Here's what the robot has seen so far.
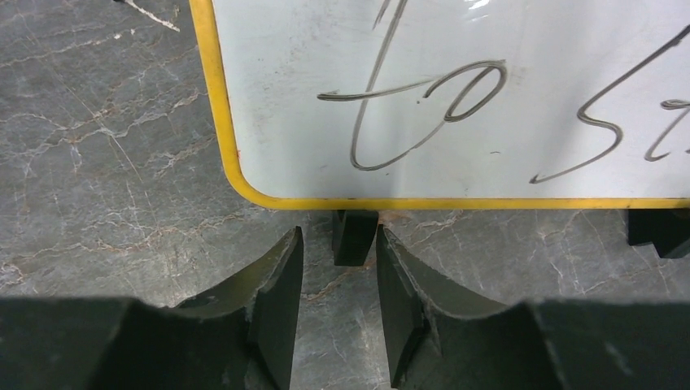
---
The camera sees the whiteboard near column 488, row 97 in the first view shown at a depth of 4.6 inches.
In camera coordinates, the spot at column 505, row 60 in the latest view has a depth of 4.3 inches.
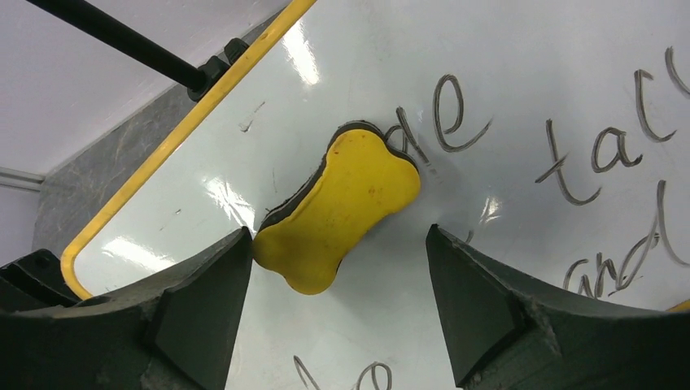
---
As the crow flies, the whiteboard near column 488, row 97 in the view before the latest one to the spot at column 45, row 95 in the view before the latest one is 7.5 inches.
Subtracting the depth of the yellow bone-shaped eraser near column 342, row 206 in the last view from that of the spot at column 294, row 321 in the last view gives 1.3 inches.
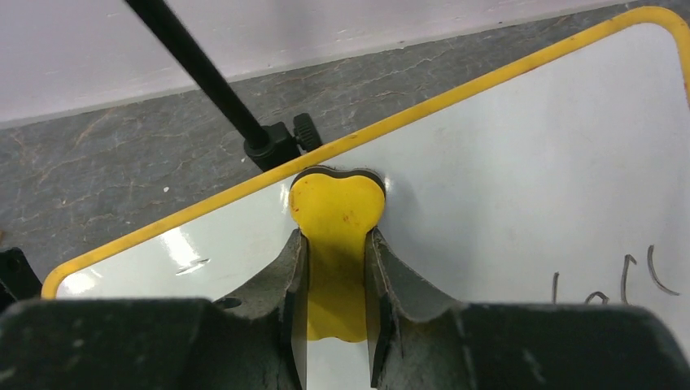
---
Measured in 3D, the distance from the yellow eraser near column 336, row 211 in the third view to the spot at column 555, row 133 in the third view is 4.1 inches.
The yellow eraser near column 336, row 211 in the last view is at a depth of 5.1 inches.
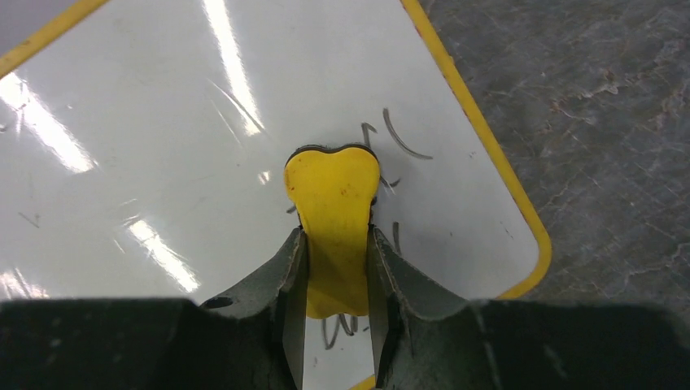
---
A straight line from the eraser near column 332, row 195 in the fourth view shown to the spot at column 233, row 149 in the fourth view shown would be 2.2 inches long.
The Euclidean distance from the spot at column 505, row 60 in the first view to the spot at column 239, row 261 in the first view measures 5.3 inches.
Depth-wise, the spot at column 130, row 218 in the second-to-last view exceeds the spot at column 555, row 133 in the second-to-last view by 9.4 inches.
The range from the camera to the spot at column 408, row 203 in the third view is 6.3 inches.
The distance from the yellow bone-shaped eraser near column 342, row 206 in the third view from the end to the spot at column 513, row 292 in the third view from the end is 2.6 inches.
